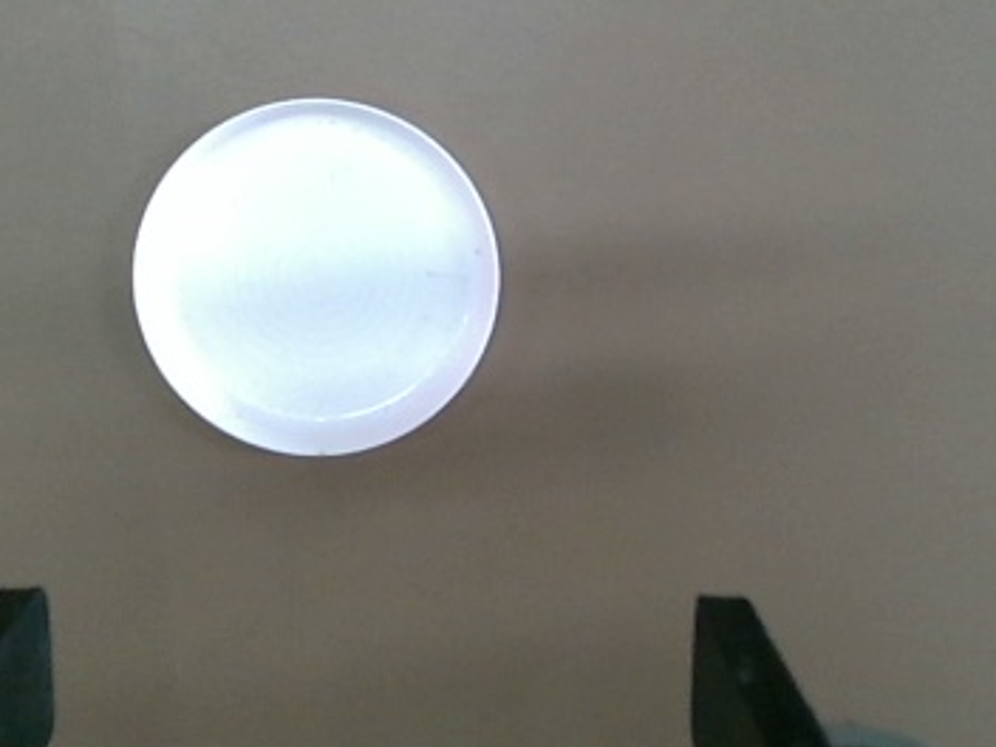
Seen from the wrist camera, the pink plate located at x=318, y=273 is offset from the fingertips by 6 centimeters to the left.
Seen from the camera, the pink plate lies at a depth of 58 centimeters.
